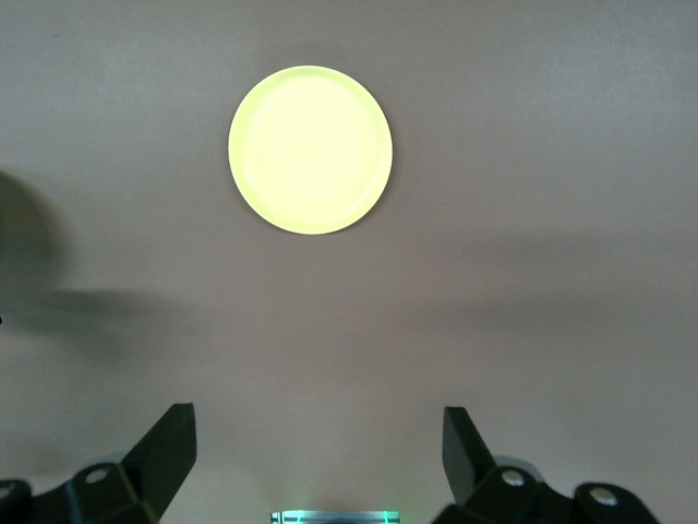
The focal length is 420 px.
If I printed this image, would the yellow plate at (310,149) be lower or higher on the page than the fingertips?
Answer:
higher
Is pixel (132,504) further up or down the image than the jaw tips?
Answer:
down
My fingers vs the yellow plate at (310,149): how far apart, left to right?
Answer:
left 3.4 centimeters
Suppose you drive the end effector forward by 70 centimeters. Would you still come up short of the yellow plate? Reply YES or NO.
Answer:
NO
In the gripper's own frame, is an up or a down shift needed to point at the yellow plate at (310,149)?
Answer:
up
